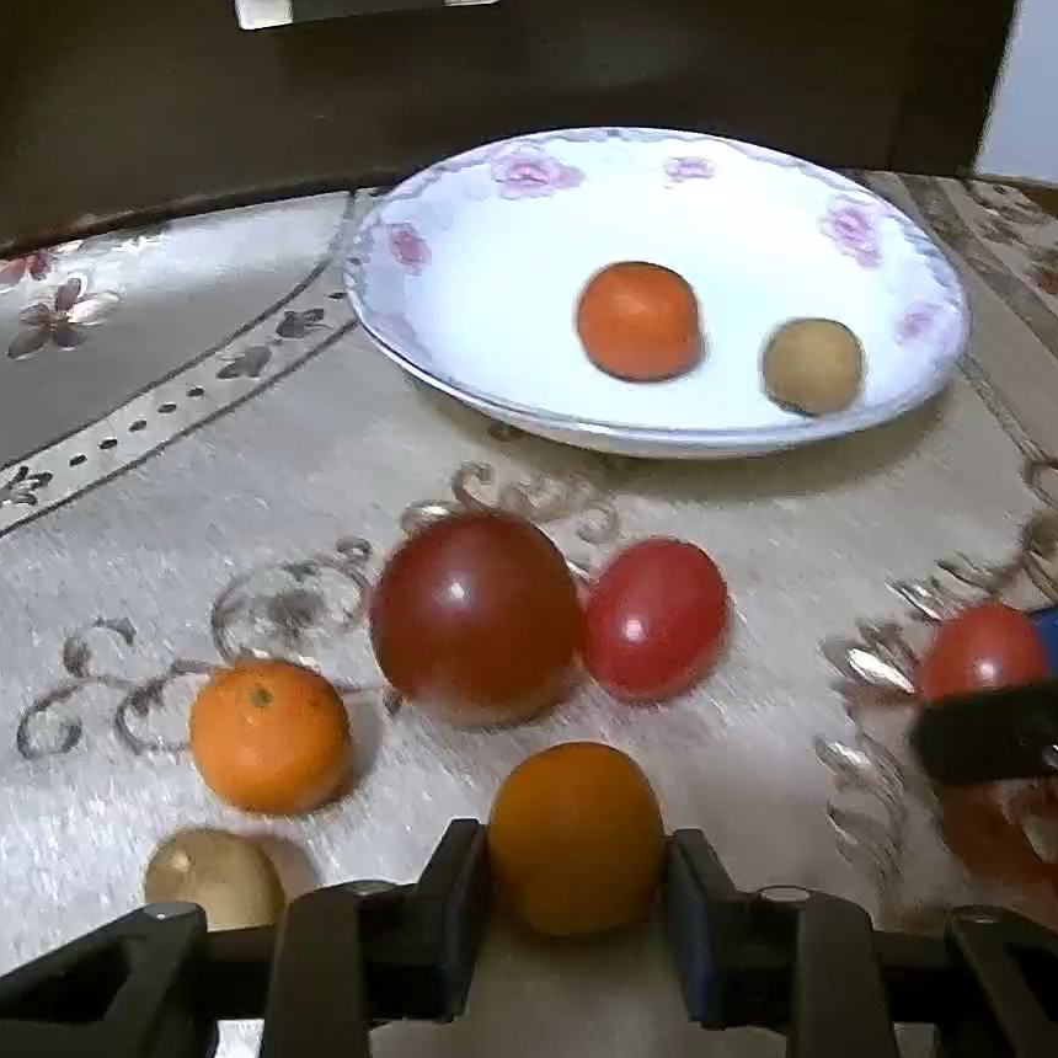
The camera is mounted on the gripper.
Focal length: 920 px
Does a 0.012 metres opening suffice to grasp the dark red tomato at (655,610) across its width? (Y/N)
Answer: N
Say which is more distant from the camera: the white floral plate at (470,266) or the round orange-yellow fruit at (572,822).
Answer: Looks like the white floral plate.
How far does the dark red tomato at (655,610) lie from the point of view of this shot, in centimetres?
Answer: 18.0 centimetres.
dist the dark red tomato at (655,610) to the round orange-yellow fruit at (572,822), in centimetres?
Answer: Straight line: 5.5 centimetres.
